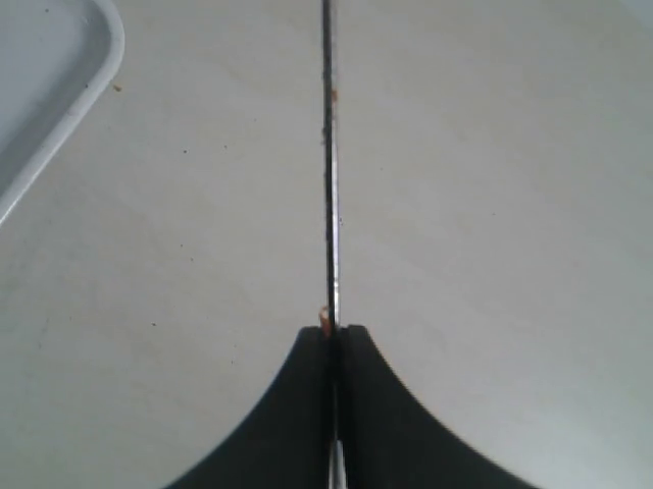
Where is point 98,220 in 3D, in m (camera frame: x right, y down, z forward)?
(-0.109, -0.002, 0.243)

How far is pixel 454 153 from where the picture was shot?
1.036 ft

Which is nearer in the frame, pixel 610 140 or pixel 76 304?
pixel 76 304

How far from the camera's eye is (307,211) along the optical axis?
280 mm

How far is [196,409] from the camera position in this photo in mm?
250

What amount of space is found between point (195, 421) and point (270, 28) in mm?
213

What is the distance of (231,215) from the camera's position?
265 mm

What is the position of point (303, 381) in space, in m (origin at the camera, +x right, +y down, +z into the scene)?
(-0.004, 0.028, 0.090)

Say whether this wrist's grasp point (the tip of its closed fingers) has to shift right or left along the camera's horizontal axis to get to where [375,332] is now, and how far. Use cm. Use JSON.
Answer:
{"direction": "right", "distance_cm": 2.8}

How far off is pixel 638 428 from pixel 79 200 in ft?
1.22

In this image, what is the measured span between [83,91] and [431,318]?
221 millimetres

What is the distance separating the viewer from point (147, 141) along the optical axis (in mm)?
254

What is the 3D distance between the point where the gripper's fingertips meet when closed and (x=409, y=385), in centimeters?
18.5

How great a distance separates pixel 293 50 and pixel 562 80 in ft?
0.64

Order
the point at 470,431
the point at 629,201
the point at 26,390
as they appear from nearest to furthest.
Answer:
the point at 26,390 < the point at 470,431 < the point at 629,201

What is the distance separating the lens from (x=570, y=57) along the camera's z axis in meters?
0.36

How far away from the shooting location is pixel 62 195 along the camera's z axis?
9.42 inches

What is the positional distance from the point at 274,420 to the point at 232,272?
0.19m

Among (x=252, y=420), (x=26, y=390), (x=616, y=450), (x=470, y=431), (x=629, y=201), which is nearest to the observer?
(x=252, y=420)

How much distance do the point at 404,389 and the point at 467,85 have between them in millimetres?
276

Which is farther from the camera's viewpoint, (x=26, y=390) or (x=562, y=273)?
(x=562, y=273)

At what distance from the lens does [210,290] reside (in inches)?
10.14

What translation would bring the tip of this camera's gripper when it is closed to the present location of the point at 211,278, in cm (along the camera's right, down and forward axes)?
(-6.0, -0.6, 13.8)

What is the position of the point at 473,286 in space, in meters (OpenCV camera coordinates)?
(0.092, 0.038, 0.310)

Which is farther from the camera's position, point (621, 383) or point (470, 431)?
point (621, 383)

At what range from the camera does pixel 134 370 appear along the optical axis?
24.2 centimetres

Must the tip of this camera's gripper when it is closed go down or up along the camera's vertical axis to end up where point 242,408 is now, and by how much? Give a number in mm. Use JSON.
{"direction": "down", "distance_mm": 60}
